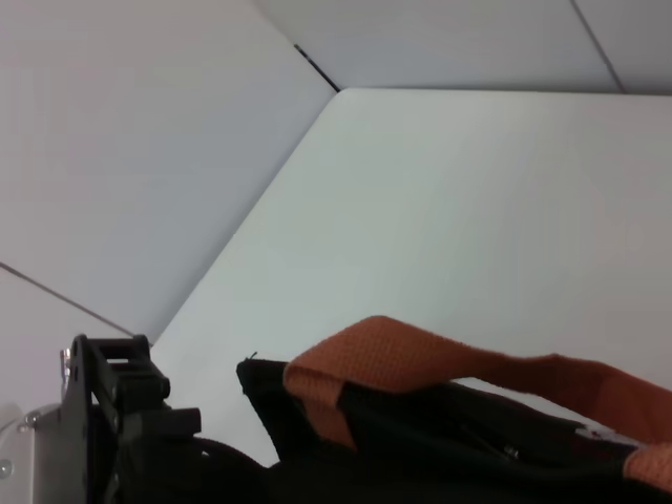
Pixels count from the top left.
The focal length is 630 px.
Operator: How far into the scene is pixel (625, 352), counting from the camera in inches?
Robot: 15.1
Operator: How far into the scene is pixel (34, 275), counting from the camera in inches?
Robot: 26.9
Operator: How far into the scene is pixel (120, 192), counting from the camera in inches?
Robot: 28.1
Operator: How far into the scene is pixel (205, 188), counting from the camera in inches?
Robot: 30.3
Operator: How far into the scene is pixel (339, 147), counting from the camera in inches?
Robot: 29.1
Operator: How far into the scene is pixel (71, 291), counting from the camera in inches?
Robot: 28.0
